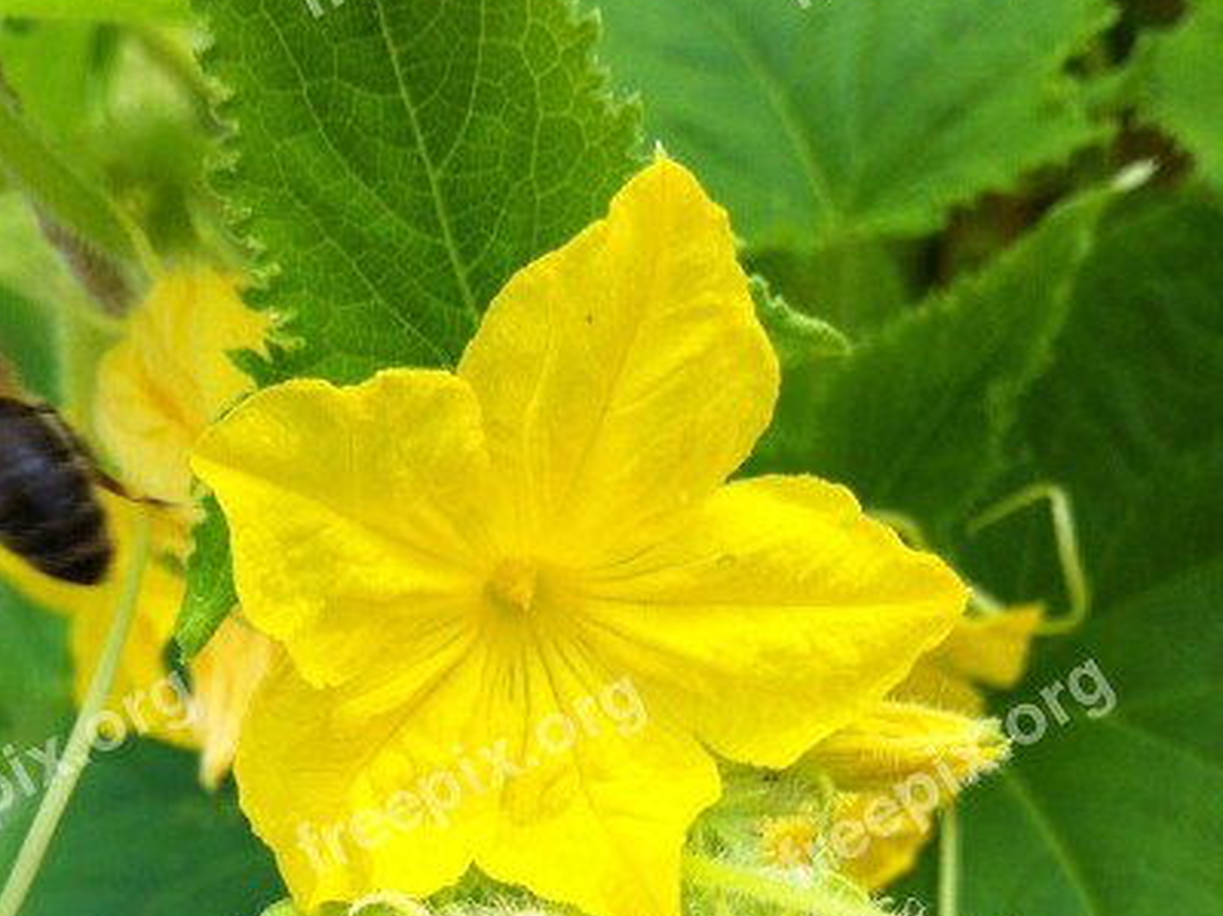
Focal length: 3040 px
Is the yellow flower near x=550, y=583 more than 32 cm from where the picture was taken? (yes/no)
No
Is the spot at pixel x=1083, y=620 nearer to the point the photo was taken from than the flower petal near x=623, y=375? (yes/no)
No
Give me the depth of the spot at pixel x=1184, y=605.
25.5 cm
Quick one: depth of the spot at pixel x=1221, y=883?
23.8 cm
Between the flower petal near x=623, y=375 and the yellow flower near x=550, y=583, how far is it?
1.8 cm
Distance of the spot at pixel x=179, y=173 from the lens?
22.6 cm
